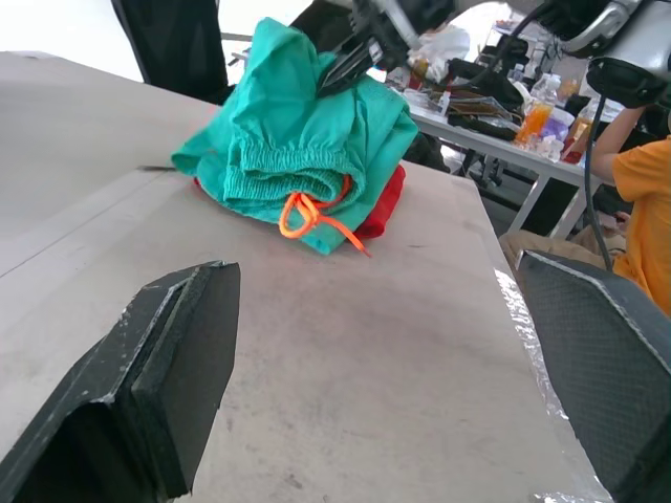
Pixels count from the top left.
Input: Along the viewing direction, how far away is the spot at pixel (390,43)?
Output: 32.8 cm.
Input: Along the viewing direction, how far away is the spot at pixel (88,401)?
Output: 5.4 cm.
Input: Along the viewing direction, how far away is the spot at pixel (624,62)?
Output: 30.1 cm.
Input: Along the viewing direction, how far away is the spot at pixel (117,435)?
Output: 5.6 cm.
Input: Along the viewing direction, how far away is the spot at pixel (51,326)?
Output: 21.1 cm.
